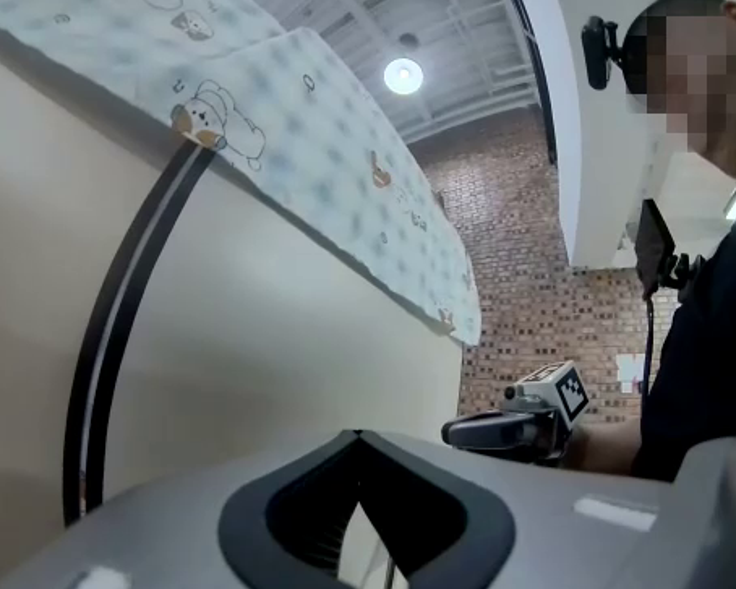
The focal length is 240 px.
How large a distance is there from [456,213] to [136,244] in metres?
3.305

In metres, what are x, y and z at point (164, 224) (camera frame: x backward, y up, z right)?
(-0.179, 0.066, -0.183)

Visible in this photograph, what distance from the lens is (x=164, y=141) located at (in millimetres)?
180

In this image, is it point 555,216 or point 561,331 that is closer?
point 561,331

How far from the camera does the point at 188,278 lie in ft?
0.638

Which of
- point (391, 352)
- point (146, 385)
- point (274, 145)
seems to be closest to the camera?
point (146, 385)

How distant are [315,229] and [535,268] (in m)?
2.592

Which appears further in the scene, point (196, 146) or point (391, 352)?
point (391, 352)

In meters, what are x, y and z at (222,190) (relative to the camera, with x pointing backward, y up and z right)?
(-0.226, 0.112, -0.151)

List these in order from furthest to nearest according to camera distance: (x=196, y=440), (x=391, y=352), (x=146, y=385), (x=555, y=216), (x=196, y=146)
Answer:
1. (x=555, y=216)
2. (x=391, y=352)
3. (x=196, y=146)
4. (x=196, y=440)
5. (x=146, y=385)

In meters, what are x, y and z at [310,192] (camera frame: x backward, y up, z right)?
(-0.306, 0.135, -0.074)

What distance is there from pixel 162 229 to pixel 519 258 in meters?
2.815

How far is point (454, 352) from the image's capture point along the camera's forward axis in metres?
0.760

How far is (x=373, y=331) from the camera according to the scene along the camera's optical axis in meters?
0.415

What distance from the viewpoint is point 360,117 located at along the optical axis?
43.7 centimetres

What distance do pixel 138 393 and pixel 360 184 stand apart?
1.351 feet

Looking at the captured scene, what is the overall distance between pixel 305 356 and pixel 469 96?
16.265 feet

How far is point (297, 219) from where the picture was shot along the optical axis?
0.303m

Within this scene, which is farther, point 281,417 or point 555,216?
point 555,216

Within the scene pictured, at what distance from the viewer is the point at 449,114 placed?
363.3 cm

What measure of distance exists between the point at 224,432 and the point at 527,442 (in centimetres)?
33.2

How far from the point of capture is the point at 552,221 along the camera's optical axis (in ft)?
7.430

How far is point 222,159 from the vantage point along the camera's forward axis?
22.6cm
